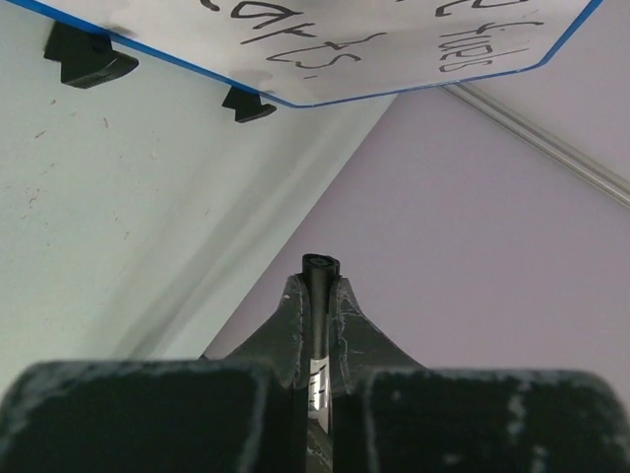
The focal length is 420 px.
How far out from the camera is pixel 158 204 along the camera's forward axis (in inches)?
13.29

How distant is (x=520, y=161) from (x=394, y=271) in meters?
0.327

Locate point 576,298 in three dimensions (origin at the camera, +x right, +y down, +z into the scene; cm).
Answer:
(47.6, 11.2, 75.1)

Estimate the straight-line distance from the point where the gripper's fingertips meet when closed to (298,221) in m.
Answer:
0.616

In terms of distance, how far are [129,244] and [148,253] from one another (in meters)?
0.035

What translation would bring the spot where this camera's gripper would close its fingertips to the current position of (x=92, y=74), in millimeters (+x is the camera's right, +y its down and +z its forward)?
(-96, -87, 29)

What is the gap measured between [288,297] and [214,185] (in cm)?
29.5

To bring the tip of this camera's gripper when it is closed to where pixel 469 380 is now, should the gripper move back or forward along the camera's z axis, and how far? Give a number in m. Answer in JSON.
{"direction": "back", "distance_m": 0.116}

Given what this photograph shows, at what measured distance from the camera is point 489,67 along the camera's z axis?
0.314m

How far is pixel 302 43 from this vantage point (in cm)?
21.7

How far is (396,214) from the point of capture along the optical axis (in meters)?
0.813

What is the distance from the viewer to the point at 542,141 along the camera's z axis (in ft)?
2.558

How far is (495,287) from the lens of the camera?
2.536 feet

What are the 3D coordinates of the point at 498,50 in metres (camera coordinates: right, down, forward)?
(0.120, -0.121, 0.271)

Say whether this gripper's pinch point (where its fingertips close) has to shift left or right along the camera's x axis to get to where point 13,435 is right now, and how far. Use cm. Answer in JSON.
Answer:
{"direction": "left", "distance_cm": 2.5}

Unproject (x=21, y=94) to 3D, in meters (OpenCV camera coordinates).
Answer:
(-0.128, -0.062, 0.186)

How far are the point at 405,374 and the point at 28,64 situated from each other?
0.213m

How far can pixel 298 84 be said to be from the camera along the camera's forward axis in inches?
11.79

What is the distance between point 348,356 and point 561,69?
2.386 feet

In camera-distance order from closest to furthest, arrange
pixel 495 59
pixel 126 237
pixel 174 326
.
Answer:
pixel 495 59 < pixel 126 237 < pixel 174 326

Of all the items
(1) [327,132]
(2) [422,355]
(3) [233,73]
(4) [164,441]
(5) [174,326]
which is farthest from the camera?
(2) [422,355]

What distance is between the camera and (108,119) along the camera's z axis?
0.239 metres

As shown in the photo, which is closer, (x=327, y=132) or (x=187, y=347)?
(x=327, y=132)

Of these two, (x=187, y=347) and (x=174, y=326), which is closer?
(x=174, y=326)

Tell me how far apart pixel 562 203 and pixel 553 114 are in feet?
0.554

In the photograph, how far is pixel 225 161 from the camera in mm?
386

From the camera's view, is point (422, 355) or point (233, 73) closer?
point (233, 73)
